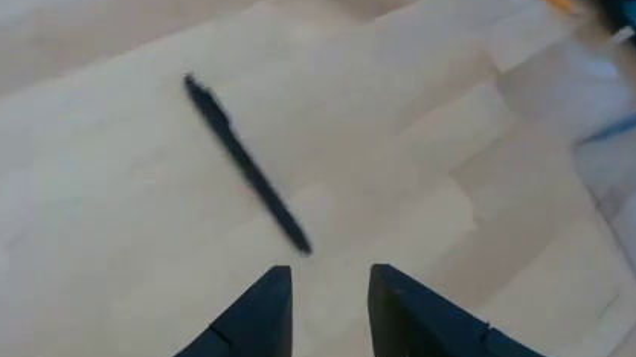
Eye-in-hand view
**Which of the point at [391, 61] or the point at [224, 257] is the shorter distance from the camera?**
The point at [224, 257]

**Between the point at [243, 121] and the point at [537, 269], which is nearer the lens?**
The point at [243, 121]

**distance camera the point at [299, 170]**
Around 34.9 cm

